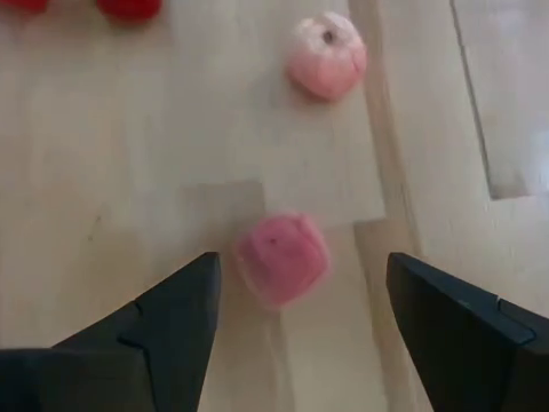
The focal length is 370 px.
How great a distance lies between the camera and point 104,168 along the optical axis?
124 mm

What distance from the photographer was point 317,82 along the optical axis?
0.132 metres

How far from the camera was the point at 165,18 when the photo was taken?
0.132 metres

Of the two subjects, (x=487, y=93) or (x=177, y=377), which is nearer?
(x=177, y=377)

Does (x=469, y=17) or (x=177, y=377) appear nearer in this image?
(x=177, y=377)

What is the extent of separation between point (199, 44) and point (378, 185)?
82 mm

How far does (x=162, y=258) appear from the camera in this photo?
0.404 ft

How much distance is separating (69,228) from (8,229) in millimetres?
18

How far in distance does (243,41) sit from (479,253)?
0.117 metres

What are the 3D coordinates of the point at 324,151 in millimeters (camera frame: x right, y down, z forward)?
(18, -20, 134)

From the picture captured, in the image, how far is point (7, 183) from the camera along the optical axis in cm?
12.0

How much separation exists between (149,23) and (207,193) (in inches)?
2.52

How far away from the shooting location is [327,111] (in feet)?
0.446

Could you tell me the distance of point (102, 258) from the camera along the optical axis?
12.1 centimetres

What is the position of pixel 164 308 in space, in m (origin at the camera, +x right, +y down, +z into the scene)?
(-0.021, 0.019, 0.071)

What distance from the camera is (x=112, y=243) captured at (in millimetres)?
122

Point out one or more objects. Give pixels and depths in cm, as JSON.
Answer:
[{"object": "small pink berry", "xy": [280, 260], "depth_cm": 11.3}]

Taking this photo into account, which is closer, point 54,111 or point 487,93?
point 54,111
